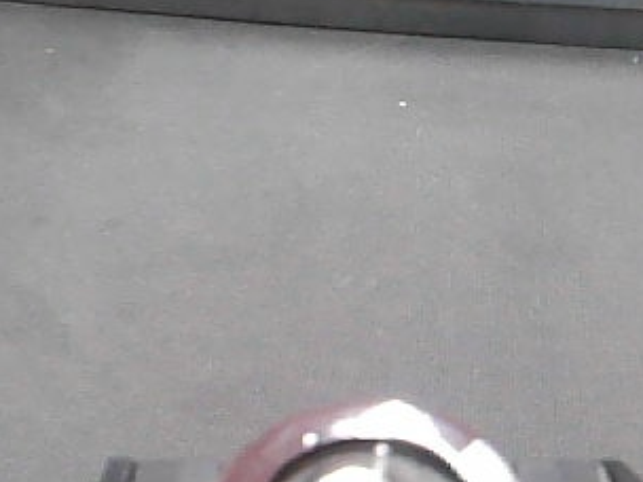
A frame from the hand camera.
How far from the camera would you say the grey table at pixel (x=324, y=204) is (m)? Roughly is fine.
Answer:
0.74
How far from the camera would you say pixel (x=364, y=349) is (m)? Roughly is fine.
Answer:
0.63
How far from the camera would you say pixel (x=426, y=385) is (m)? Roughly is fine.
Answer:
0.60
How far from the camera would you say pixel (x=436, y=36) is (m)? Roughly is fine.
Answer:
0.92
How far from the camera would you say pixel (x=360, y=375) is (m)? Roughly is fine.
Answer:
0.61
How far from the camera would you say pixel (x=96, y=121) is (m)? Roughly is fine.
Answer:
0.81
